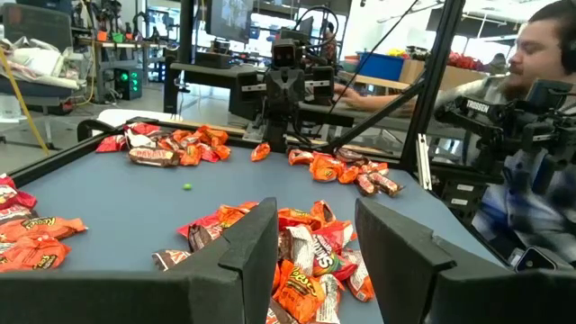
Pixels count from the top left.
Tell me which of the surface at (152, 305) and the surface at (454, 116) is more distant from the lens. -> The surface at (454, 116).
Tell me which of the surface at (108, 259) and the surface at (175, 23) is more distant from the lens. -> The surface at (175, 23).
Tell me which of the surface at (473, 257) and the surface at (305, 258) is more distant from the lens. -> The surface at (305, 258).
